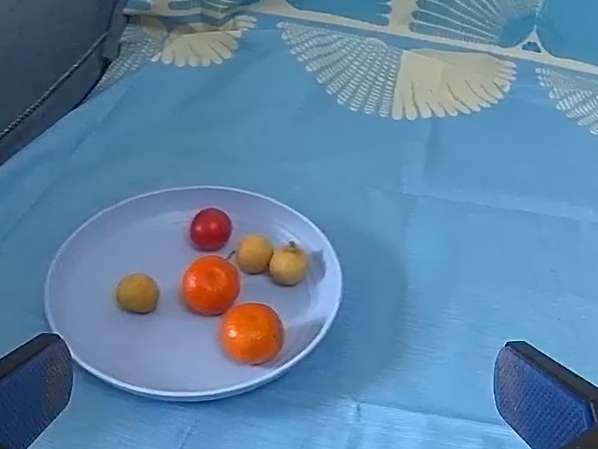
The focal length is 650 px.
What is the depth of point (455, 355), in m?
0.391
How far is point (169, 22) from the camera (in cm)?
73.8
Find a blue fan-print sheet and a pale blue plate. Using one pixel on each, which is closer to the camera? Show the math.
Blue fan-print sheet: at (466, 164), depth ~ 54.9 cm
Pale blue plate: at (83, 303), depth ~ 41.2 cm
Compare the depths: 41.2 < 54.9
Answer: pale blue plate
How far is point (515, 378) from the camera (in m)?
0.119
